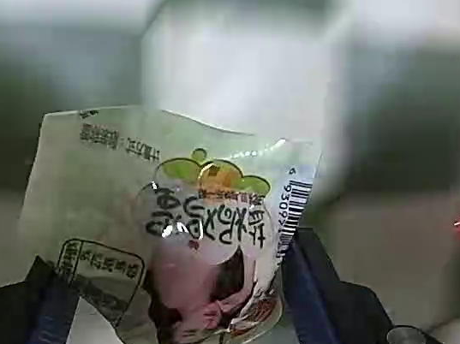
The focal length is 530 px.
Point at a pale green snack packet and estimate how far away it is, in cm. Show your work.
Pixel: (168, 217)
Edge pixels: (20, 214), (276, 274)
Apparent size = sqrt((276 - 20)^2 + (274 - 214)^2) = 263 px
Real size: about 5.3 cm
Depth = focal length * real size / apparent size = 530 * 5.3 / 263 = 10.7 cm
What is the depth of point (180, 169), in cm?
10.4
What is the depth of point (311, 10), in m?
0.211
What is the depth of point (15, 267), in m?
0.185
